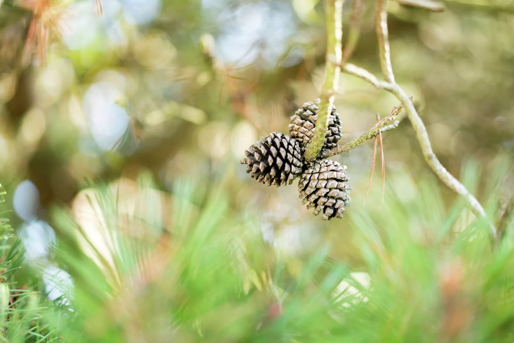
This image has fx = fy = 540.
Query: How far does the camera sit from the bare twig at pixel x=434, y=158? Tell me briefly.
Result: The bare twig at pixel x=434, y=158 sits about 39.5 centimetres away.
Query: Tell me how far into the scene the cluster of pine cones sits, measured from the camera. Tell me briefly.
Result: Depth: 41.2 centimetres.
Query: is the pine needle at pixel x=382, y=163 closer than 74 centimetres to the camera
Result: yep
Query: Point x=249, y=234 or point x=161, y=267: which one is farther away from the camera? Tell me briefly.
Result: Point x=249, y=234 is the farther one.
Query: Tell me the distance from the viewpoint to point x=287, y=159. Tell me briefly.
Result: 40.9 centimetres, roughly.
